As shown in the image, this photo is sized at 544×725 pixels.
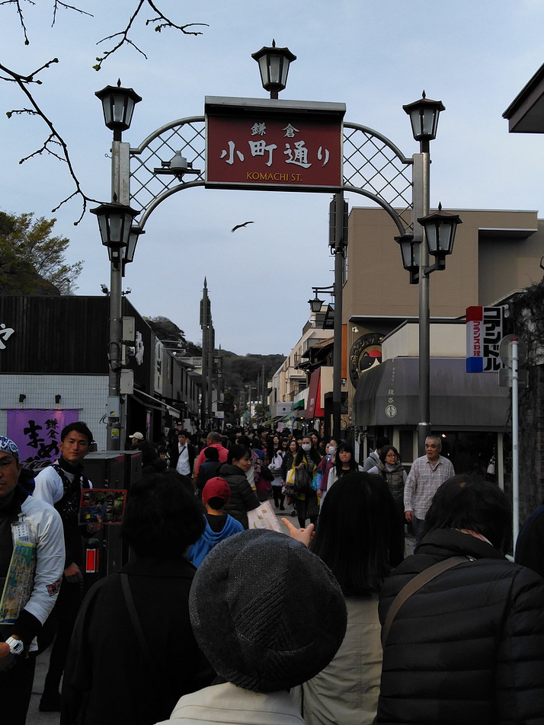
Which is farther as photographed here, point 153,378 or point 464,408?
point 153,378

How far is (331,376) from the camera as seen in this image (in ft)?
130

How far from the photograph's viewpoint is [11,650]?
3775mm

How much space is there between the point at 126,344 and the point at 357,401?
12.1 m

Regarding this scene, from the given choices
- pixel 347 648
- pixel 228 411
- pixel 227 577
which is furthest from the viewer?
pixel 228 411

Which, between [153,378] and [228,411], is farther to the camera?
[228,411]

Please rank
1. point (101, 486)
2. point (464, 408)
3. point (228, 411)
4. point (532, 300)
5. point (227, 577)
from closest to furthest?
1. point (227, 577)
2. point (101, 486)
3. point (532, 300)
4. point (464, 408)
5. point (228, 411)

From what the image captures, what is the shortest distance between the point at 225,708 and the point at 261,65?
1227 cm

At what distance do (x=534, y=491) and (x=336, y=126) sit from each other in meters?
6.26

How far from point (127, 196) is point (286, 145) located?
2572mm

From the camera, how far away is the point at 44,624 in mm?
4102

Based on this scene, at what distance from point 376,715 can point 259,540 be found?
1.20 m

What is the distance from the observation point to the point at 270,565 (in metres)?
1.70

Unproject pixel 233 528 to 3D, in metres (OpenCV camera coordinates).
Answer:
(-0.26, 1.15, 5.97)

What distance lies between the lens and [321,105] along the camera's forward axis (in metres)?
12.9

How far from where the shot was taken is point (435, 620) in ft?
7.93

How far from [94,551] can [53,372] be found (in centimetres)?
1921

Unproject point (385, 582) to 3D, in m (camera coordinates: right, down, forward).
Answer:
(0.36, 0.69, 2.72)

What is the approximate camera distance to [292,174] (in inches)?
510

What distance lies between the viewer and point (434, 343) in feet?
72.3

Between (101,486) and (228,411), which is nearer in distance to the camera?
(101,486)

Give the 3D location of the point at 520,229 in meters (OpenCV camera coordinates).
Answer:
(9.71, -5.19, 33.05)

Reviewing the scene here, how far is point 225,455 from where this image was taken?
31.4 ft
